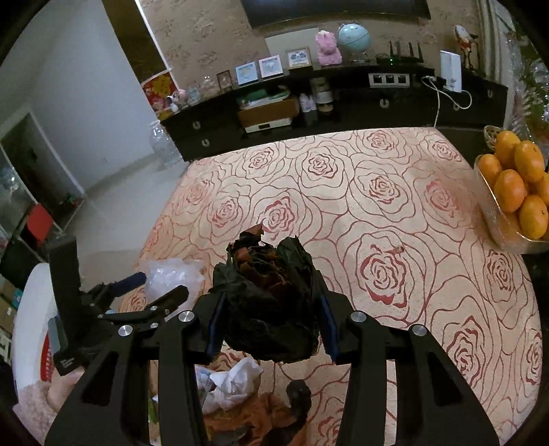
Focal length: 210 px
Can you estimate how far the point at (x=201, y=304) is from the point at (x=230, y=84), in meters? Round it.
1.29 m.
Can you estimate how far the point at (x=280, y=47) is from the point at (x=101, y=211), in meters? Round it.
2.24 m.
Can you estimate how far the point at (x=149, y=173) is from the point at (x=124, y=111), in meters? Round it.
0.74 m.
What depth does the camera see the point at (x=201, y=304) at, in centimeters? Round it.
9 cm.
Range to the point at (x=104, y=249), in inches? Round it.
48 in.
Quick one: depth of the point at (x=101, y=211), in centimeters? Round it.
171 cm.
